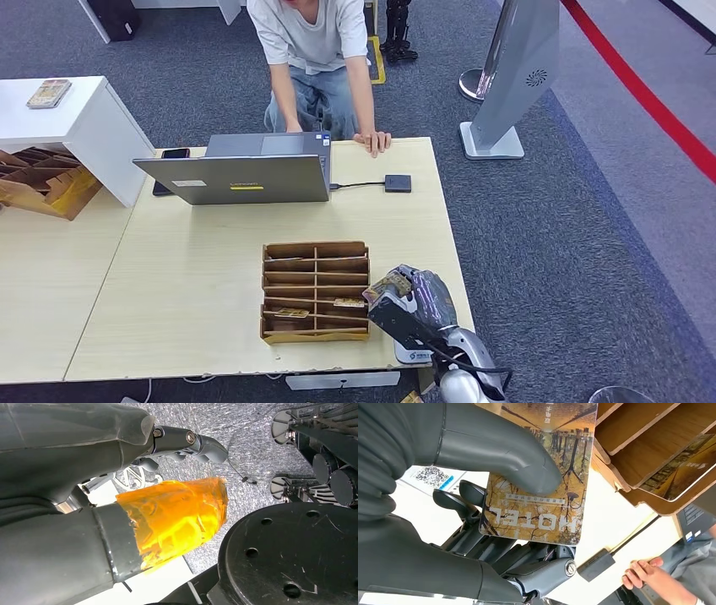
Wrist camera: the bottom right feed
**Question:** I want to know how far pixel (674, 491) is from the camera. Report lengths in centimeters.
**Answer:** 12.8

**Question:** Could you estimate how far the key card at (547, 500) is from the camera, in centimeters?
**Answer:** 12.1

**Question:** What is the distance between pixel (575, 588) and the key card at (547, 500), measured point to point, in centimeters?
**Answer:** 38.6

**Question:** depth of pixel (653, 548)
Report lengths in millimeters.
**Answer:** 487

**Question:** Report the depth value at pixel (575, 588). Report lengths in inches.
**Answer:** 18.0

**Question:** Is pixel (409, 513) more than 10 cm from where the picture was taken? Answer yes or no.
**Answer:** Yes

